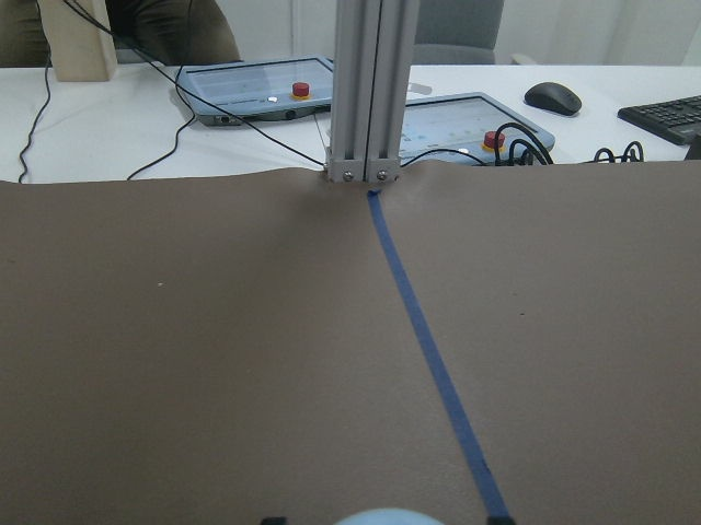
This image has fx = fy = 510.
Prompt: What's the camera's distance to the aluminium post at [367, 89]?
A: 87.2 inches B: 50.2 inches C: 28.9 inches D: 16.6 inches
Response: D

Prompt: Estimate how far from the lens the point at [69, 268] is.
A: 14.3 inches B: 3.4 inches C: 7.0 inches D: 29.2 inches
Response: A

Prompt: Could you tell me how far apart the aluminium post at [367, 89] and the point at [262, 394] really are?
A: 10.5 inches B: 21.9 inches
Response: A

